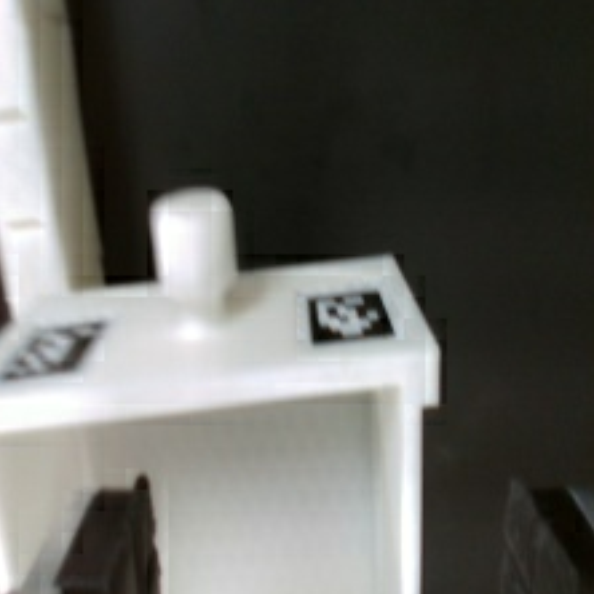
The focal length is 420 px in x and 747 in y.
Prompt: Which of these two is further from the camera: pixel x=458, y=501, pixel x=335, y=185?
Response: pixel x=458, y=501

Prompt: distance from camera to pixel x=576, y=309, in metres?
Response: 0.186m

Prompt: Between pixel x=496, y=359 and pixel x=335, y=185, how far is it, in metres?
Response: 0.087m

Prompt: How far does the camera sit from pixel x=496, y=359, in metres?
Response: 0.191m

